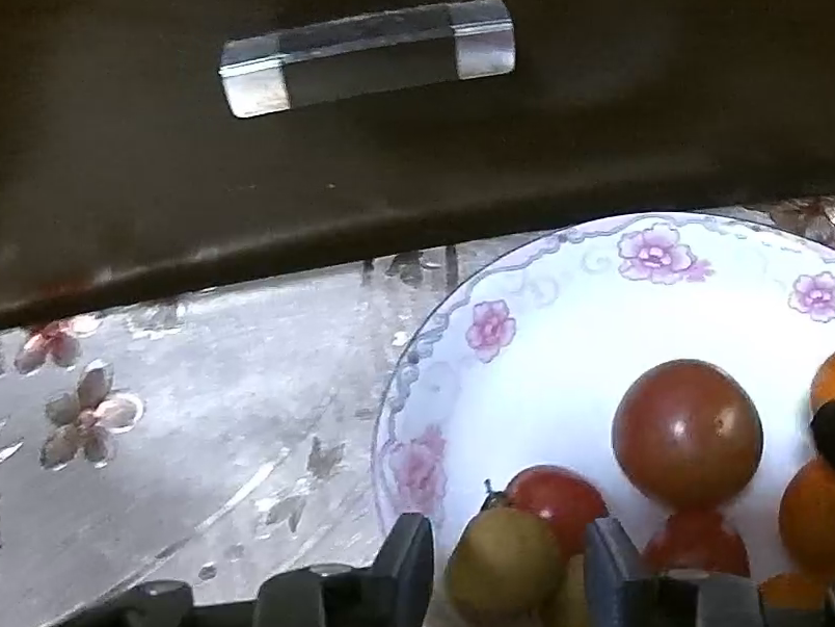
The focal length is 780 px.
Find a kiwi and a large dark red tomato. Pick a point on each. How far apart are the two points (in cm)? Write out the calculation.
Kiwi: at (504, 565), depth ≈ 17.5 cm
Large dark red tomato: at (683, 428), depth ≈ 19.7 cm
Offset in the image plane ≈ 5.5 cm
Depth offset = 19.7 − 17.5 = 2.2 cm
Total distance = √(offset in the image plane² + depth offset²) = √(5.5² + 2.2²) = 5.9 cm
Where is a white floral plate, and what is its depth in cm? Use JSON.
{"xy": [515, 376], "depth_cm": 24.9}
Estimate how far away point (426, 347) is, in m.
0.233
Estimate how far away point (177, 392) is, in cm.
25.9
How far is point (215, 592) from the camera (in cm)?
21.3
